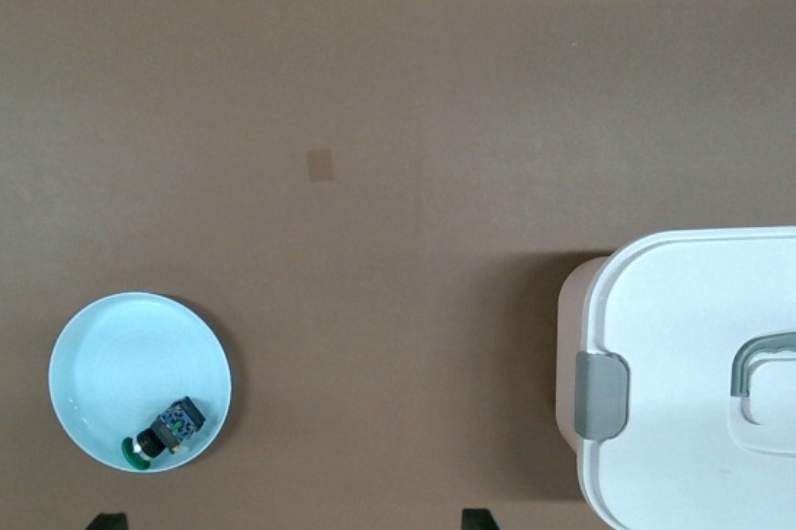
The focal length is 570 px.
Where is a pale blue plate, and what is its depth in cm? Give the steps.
Pixel: (112, 361)
Endpoints: (48, 382), (232, 382)
Span in the image = 232 − 48 = 184 px
Physical span ≈ 18.8 cm
Distance from the camera = focal length × physical span / span in the image = 570 × 18.8 / 184 = 58.2 cm
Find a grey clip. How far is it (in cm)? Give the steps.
Pixel: (600, 395)
Endpoints: (600, 442), (603, 353)
Span in the image = √((603 − 600)² + (442 − 353)²) = 89 px
Physical span ≈ 6.6 cm
Distance from the camera = focal length × physical span / span in the image = 570 × 6.6 / 89 = 42.3 cm
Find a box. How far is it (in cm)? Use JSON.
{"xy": [694, 318], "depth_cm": 40.3}
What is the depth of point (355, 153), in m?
0.545
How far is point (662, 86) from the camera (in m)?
0.526
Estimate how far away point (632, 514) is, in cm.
42.2
